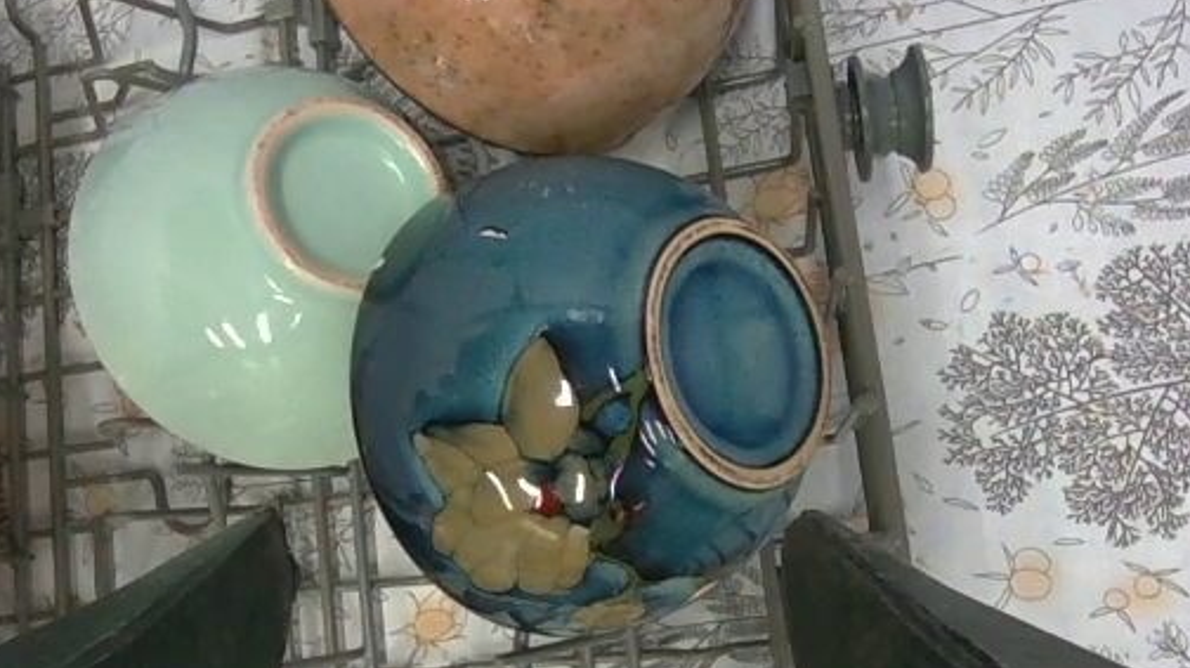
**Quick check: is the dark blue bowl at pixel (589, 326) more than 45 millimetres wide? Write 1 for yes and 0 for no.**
1

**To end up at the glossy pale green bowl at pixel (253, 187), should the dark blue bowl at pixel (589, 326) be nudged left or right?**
left

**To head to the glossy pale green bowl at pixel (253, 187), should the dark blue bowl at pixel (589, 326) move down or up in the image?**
up

